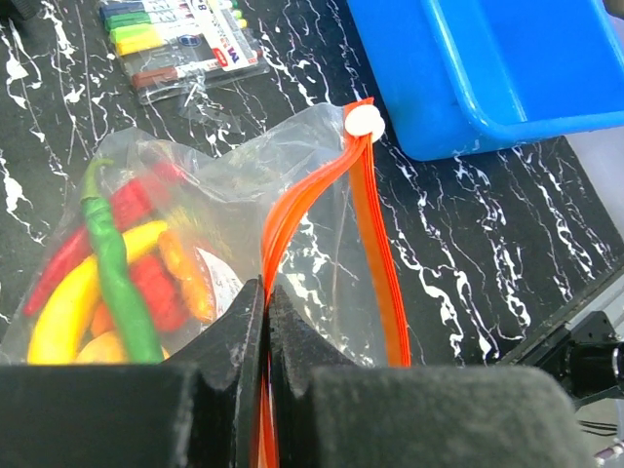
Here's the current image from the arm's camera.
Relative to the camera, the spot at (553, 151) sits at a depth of sixty-five centimetres.
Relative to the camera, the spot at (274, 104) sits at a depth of forty-four centimetres.
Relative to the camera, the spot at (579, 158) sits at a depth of sixty-eight centimetres.
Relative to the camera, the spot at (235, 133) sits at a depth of forty-one centimetres.
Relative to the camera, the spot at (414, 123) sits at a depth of forty-six centimetres.
